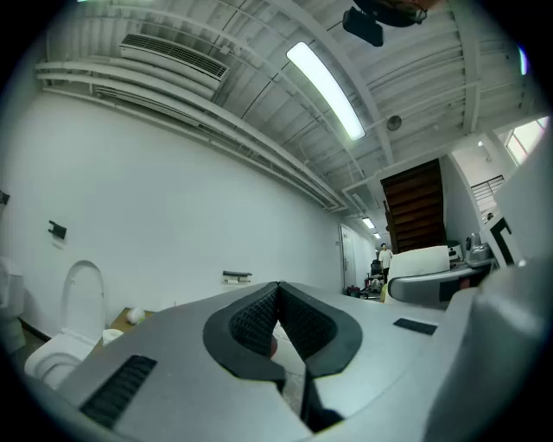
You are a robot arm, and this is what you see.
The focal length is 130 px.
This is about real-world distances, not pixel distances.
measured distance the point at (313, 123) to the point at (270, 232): 167 centimeters
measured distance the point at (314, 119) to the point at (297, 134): 33 centimeters
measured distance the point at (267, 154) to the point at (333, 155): 121 centimeters
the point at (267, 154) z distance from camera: 164 centimeters
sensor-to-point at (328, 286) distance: 257 centimeters
